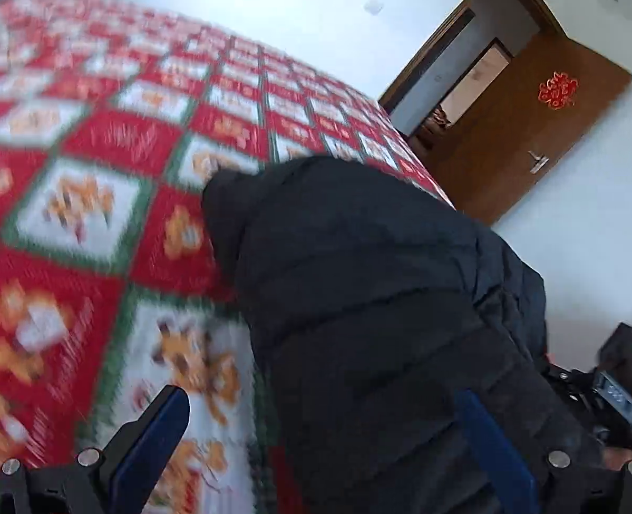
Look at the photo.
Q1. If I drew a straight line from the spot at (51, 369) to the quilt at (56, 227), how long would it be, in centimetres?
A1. 9.8 centimetres

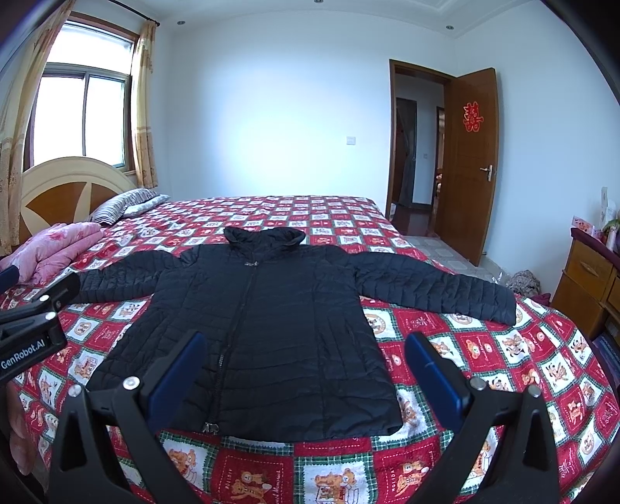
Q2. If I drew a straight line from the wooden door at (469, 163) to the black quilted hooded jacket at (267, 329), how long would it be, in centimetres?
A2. 228.4 centimetres

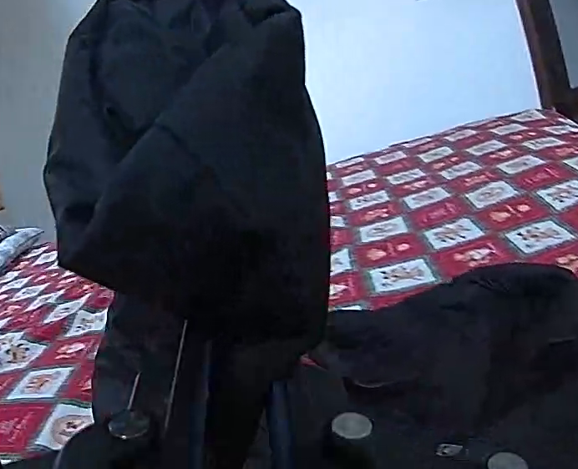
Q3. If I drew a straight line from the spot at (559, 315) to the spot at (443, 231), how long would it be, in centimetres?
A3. 31.3 centimetres

